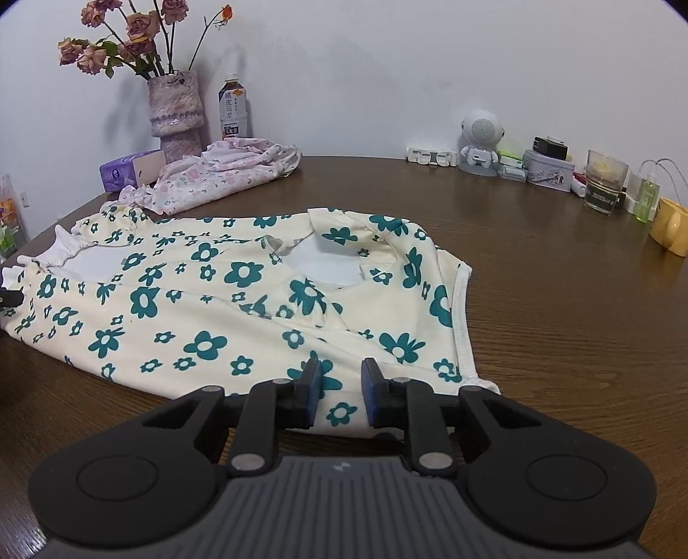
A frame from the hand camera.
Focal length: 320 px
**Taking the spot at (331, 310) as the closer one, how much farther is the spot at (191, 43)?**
35.1cm

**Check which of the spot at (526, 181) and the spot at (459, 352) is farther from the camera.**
the spot at (526, 181)

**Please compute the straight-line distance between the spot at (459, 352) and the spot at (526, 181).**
54.0cm

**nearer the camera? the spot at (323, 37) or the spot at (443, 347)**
the spot at (443, 347)

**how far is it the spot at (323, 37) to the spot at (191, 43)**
34.0cm

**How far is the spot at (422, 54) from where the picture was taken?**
51.1cm

